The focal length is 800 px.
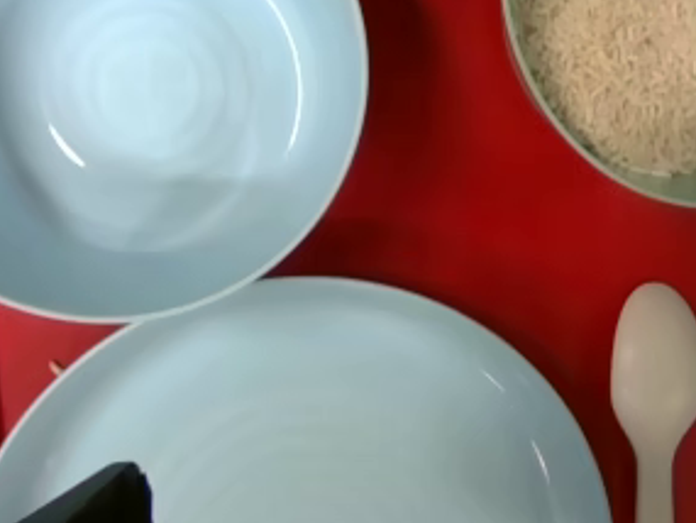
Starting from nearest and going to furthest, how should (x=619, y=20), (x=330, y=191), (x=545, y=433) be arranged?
(x=330, y=191) → (x=619, y=20) → (x=545, y=433)

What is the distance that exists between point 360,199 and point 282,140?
0.095ft

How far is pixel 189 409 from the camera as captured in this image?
0.804 ft

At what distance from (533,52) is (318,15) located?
0.199 feet

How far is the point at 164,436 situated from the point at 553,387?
0.119 metres

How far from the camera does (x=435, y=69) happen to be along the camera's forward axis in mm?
238

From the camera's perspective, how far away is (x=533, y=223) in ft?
0.801

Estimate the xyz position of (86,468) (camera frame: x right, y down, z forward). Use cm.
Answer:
(-7.4, 6.0, 24.5)

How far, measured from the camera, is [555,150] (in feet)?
0.794

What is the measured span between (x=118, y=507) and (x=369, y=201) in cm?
15.9

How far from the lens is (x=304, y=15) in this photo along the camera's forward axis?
22.0 cm

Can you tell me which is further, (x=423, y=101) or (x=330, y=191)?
(x=423, y=101)

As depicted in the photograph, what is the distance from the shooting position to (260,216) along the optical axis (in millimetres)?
228

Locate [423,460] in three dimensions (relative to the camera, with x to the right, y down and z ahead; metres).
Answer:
(0.024, 0.062, 0.250)

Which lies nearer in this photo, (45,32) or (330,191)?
(330,191)

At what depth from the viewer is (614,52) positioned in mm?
219

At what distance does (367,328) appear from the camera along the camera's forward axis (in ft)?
0.783

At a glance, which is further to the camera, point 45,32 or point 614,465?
point 614,465

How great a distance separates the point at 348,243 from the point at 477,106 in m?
0.058

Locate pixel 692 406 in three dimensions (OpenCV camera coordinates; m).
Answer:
(0.111, 0.047, 0.246)

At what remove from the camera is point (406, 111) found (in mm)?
239

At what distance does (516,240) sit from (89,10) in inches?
5.55

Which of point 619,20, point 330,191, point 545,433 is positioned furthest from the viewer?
point 545,433
